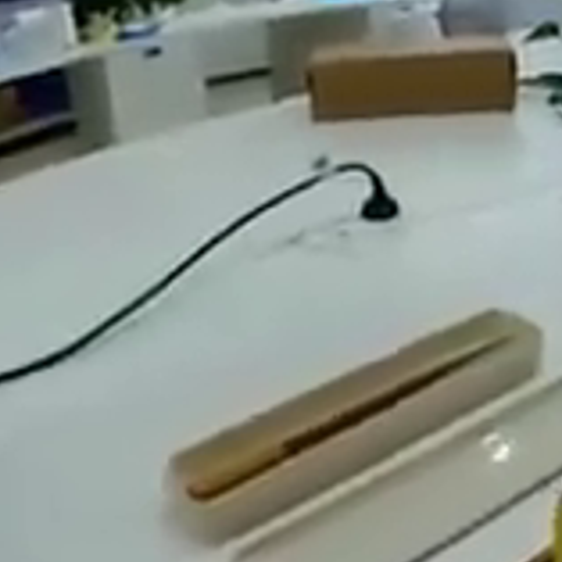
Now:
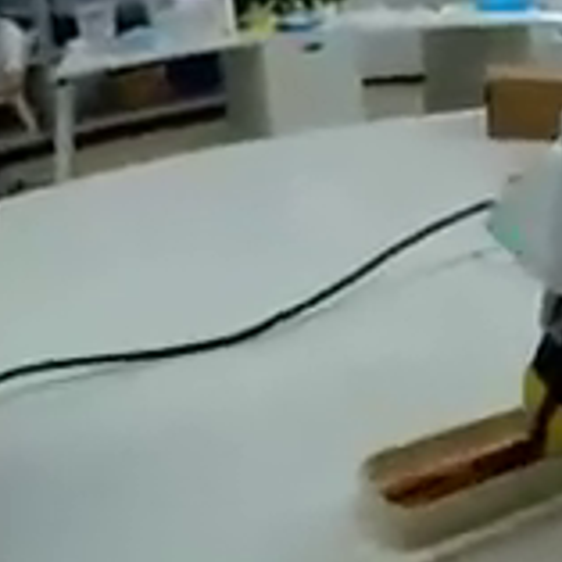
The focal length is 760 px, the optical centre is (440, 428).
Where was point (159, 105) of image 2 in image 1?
[12, 128]
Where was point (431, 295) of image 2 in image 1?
[247, 287]
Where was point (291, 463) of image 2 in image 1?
[110, 473]
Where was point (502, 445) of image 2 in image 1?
[309, 427]
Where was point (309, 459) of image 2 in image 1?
[127, 467]
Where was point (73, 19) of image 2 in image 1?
out of view
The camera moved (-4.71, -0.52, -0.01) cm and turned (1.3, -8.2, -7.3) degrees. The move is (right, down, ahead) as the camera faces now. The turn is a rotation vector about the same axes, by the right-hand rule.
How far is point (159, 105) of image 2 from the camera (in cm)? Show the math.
Match in image 1: (12, 128)
Lens distortion: too large to triangulate
Estimated depth ≈ 368.7 cm
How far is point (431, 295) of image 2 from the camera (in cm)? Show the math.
Match in image 1: (247, 287)
Lens distortion: too large to triangulate
Estimated depth ≈ 60.5 cm
